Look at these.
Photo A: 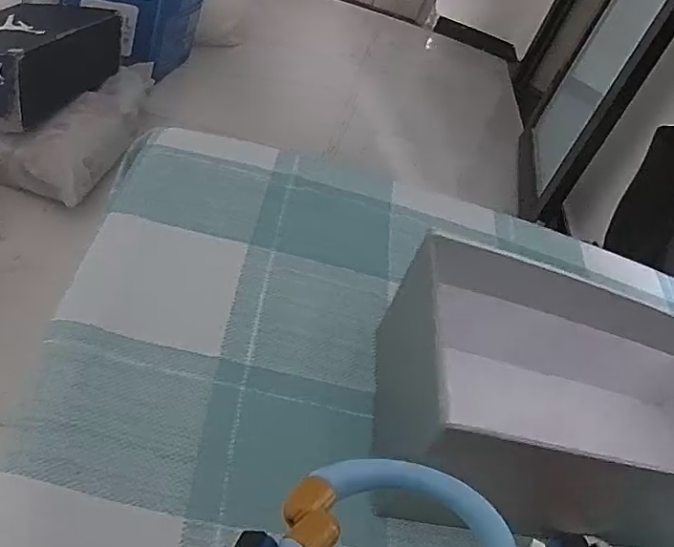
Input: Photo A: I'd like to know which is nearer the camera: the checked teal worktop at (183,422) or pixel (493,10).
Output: checked teal worktop at (183,422)
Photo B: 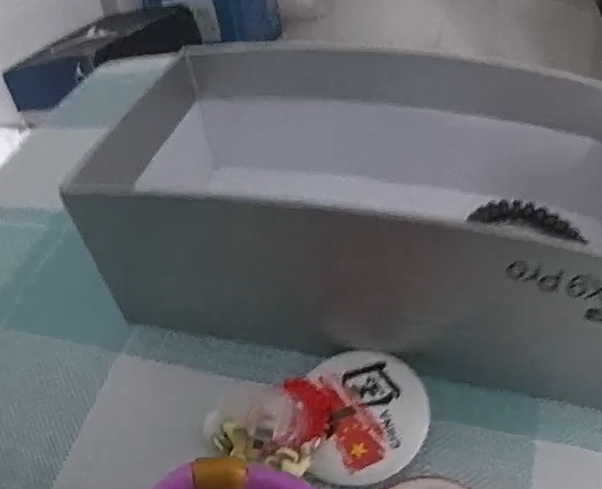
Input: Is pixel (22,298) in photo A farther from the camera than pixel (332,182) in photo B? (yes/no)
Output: Yes
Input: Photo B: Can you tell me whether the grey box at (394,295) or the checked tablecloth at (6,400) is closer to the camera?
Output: grey box
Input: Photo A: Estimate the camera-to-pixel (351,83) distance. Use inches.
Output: 64.3
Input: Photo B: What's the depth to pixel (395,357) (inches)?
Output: 6.3
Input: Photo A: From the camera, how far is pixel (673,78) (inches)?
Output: 34.4
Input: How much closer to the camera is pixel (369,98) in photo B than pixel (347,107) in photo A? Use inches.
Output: 50.5
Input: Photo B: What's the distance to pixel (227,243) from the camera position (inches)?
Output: 5.8
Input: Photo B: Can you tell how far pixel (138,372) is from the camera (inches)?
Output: 6.9
